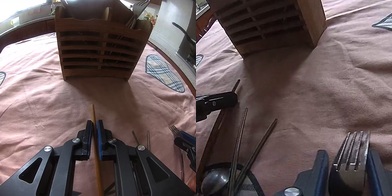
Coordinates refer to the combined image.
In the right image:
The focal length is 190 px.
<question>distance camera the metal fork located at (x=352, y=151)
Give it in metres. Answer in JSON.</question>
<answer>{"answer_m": 0.113}</answer>
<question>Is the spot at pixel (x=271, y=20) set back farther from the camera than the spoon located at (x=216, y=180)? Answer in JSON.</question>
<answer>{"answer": true}</answer>
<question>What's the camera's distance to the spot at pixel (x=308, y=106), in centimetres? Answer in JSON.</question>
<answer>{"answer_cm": 17.5}</answer>
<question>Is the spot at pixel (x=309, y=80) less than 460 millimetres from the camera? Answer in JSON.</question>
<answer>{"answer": true}</answer>
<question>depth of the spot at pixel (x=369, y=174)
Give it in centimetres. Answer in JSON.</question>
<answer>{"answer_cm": 9.5}</answer>
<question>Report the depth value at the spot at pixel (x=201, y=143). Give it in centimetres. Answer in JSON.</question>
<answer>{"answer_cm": 21.5}</answer>
